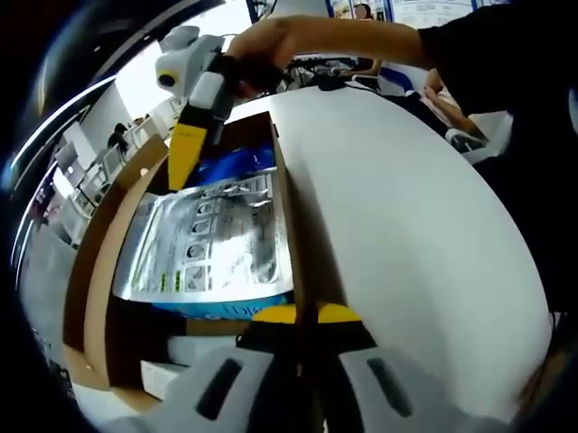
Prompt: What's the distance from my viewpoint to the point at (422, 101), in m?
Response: 0.731 metres

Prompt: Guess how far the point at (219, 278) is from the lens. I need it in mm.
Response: 113 millimetres

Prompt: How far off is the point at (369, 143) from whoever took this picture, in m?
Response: 0.280 metres

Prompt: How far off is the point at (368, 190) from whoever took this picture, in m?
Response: 0.220 metres

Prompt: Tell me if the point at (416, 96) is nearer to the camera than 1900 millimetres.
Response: Yes

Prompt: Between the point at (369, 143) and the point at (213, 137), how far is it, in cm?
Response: 23.4 centimetres

